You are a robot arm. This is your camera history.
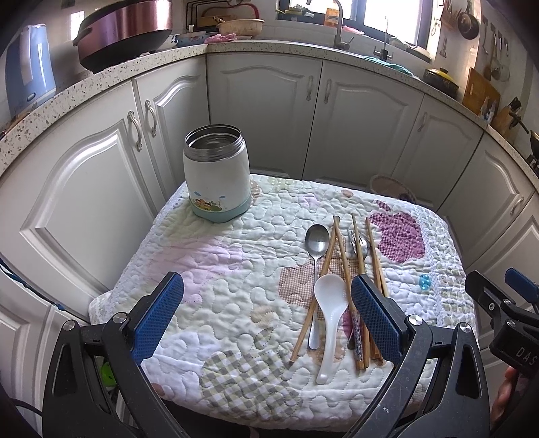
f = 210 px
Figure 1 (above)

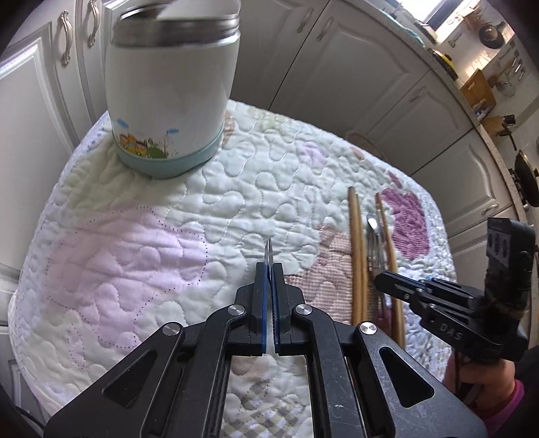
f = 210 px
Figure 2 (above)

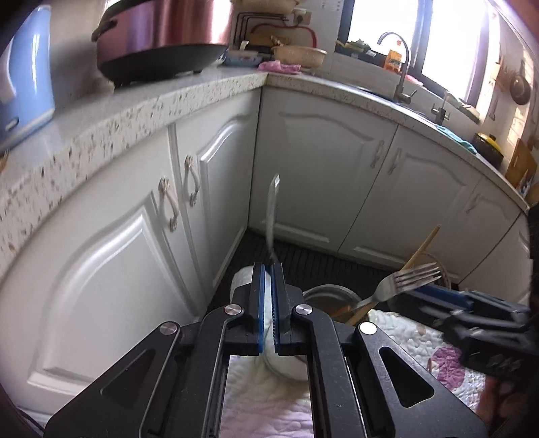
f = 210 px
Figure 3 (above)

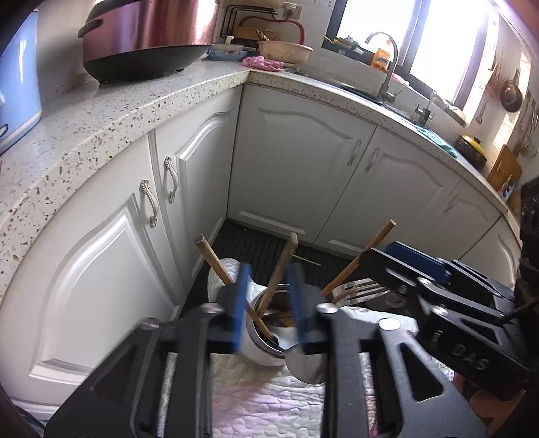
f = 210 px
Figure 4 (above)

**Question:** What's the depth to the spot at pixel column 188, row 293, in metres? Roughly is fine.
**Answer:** 0.73 metres

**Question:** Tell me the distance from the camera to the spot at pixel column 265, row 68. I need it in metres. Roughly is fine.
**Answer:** 0.54 metres

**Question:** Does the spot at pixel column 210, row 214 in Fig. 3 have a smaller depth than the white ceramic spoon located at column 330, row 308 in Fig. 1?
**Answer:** no

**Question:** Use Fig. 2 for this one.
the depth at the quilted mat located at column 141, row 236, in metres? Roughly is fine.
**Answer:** 0.13 metres

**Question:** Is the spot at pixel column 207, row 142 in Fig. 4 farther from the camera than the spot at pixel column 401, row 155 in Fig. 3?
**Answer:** no

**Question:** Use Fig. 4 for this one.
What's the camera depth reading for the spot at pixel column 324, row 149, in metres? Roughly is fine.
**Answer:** 0.67 metres

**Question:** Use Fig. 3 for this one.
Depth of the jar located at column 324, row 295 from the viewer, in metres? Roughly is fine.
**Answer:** 0.19 metres

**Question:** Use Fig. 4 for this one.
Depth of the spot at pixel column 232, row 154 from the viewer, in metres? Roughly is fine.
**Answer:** 0.76 metres

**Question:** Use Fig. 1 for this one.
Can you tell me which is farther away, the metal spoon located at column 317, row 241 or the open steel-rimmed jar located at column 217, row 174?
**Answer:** the metal spoon

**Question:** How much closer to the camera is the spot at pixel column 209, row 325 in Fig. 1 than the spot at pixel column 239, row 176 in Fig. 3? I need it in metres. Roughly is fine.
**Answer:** 0.43 metres

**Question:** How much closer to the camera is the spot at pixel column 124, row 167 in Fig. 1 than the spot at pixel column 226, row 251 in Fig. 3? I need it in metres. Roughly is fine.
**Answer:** 0.40 metres

